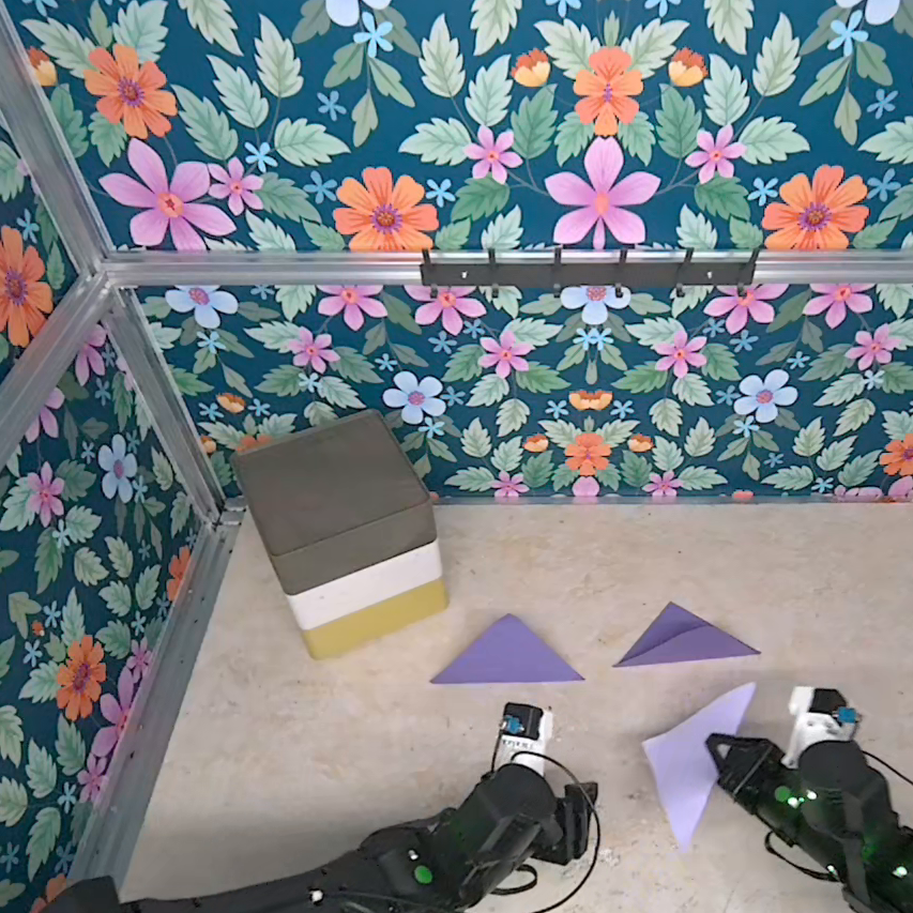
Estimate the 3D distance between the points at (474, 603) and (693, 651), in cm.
31.4
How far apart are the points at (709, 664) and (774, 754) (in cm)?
30.8
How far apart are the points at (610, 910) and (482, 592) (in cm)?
46.4
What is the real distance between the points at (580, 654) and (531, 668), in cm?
6.9
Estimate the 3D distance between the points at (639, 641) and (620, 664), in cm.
4.6
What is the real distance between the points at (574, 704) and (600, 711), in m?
0.04
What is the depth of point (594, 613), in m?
1.10
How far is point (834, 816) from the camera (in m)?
0.65
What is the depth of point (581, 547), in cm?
117.3
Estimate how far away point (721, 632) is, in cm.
107.2
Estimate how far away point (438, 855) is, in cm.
64.0
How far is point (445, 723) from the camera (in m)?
0.99
